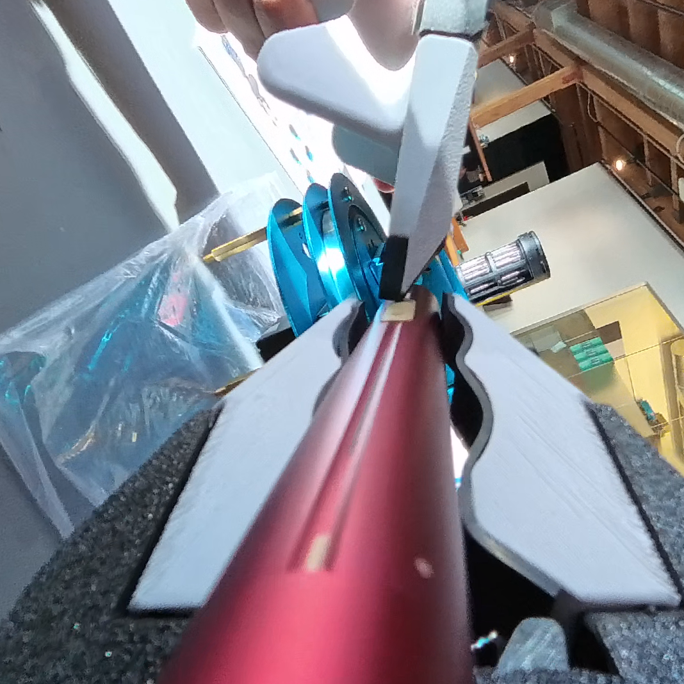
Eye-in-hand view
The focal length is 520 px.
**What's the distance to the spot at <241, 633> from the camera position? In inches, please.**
roughly 2.0 inches

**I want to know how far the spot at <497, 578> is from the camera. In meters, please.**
roughly 0.066 meters

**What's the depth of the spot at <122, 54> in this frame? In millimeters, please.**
roughly 260 millimeters

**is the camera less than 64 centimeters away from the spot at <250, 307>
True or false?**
true

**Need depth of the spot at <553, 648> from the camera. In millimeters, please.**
roughly 54 millimeters

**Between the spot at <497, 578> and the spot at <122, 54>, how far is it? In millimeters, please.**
roughly 282 millimeters

